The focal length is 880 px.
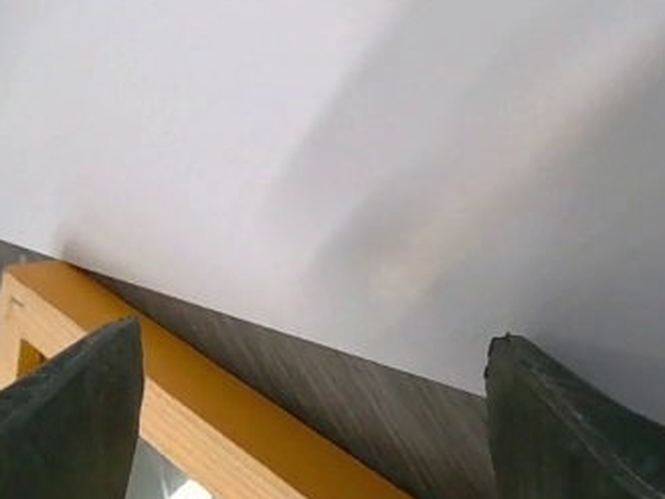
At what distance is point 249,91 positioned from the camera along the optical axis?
190 millimetres

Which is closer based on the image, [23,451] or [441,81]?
[23,451]

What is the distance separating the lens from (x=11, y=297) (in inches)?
9.00

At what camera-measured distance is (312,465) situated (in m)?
0.17

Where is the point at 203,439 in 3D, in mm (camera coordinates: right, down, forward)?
(-27, 39, 181)

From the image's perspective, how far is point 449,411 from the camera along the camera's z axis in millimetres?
164

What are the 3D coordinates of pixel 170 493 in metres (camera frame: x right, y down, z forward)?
(-0.041, 0.063, 0.223)

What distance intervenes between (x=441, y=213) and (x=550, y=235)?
2.2 cm

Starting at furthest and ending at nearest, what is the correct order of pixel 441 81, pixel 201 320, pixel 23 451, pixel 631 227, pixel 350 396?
pixel 201 320, pixel 350 396, pixel 441 81, pixel 631 227, pixel 23 451

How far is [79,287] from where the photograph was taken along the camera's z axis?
229 mm

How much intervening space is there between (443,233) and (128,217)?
96mm

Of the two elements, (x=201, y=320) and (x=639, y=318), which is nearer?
(x=639, y=318)

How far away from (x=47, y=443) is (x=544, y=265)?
0.282 ft

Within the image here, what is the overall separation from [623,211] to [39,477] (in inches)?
3.70

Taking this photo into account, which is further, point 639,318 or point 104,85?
point 104,85

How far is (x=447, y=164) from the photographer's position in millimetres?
159

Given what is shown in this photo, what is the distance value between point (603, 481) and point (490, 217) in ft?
0.24

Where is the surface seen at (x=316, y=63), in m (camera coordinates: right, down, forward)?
(-0.003, -0.037, 0.176)

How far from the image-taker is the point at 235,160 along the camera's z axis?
0.20 meters

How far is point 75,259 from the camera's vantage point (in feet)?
0.79

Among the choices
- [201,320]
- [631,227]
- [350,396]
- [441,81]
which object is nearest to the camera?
[631,227]

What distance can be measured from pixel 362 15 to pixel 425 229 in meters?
0.04

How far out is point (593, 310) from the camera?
0.470ft
